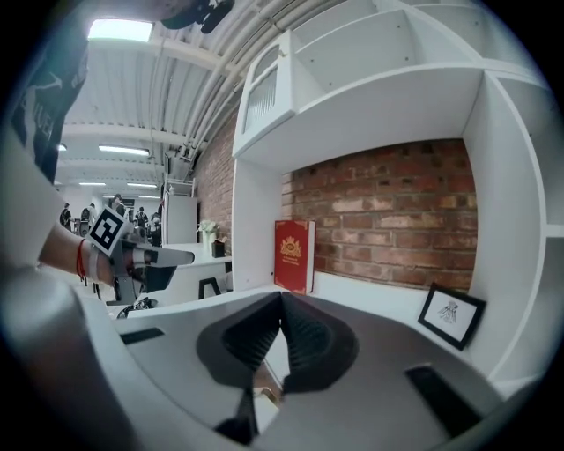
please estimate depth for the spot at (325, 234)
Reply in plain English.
As far as I can tell, the spot at (325, 234) is 53.7cm from the camera.
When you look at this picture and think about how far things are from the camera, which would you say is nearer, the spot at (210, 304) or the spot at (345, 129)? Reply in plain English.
When the spot at (210, 304) and the spot at (345, 129) are compared by distance to the camera, the closer is the spot at (345, 129).
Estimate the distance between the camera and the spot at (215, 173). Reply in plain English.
Along the camera's viewing axis, the spot at (215, 173) is 157.5cm out.
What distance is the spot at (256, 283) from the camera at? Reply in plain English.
From where the picture was taken, the spot at (256, 283) is about 51.8cm away.
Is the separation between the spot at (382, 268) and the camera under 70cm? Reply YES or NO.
YES
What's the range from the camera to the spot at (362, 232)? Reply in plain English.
Measured from the camera, the spot at (362, 232) is 43.3cm away.
